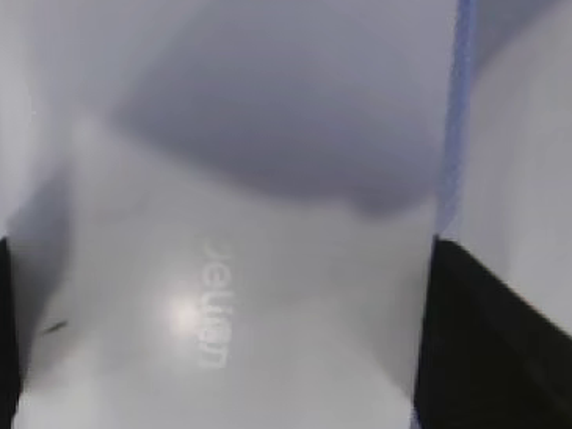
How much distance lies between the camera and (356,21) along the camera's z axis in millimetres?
97

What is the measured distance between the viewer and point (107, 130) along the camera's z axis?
0.100 meters

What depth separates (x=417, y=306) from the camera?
11.5 cm

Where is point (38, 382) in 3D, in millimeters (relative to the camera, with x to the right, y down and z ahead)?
(-38, 25, 118)

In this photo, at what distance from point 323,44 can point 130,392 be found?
0.197ft

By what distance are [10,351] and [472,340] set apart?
0.062 m

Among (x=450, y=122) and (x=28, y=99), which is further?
(x=450, y=122)

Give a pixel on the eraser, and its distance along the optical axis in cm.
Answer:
(224, 93), 9.9 cm

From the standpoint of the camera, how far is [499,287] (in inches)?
4.07

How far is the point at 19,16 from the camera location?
0.307ft

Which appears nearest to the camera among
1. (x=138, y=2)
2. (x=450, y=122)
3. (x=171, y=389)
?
(x=138, y=2)

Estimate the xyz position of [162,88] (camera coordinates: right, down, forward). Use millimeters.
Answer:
(-16, -16, 98)

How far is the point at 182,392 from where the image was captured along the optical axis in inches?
4.69

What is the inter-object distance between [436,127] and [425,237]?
1.6 centimetres

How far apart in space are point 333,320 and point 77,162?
43 mm

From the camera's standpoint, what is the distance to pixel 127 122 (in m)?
0.100

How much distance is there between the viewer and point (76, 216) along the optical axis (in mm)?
105

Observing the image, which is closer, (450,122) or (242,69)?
(242,69)
